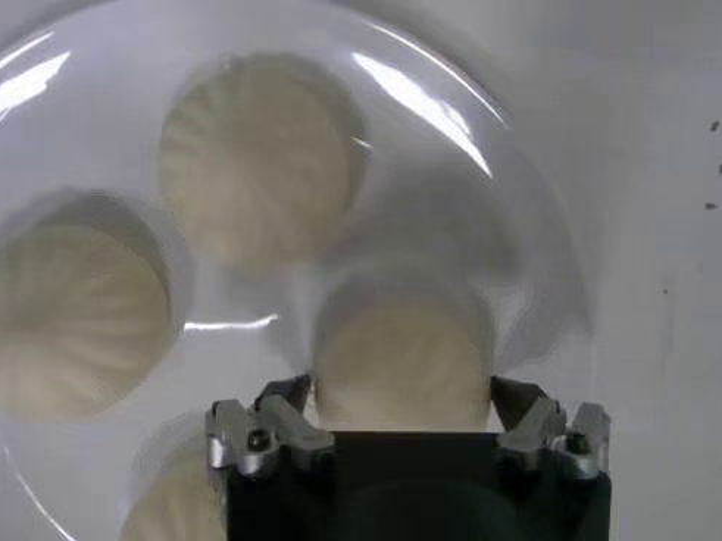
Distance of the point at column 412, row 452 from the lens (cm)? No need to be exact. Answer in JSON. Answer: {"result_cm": 15}
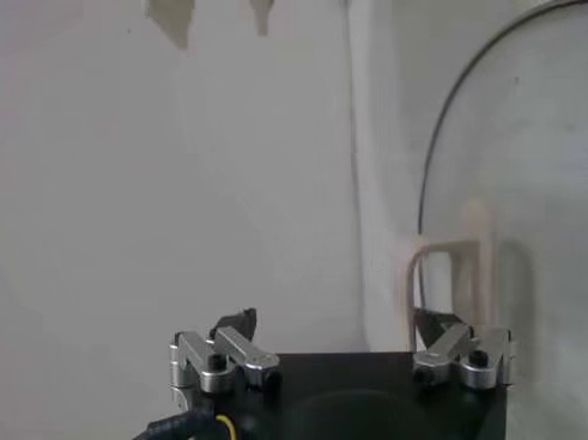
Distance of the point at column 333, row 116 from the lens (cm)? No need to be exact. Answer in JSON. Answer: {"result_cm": 60}
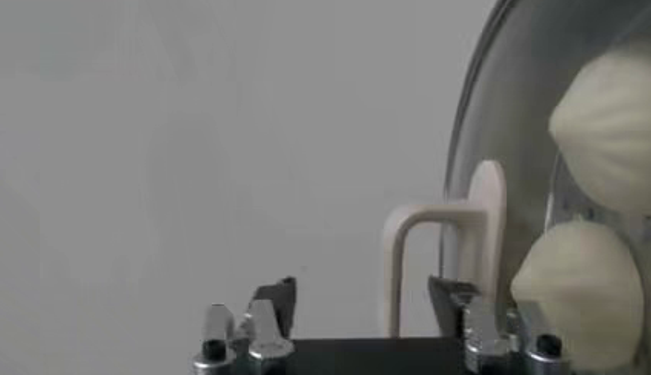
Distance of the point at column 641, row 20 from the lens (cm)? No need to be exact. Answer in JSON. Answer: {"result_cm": 22}
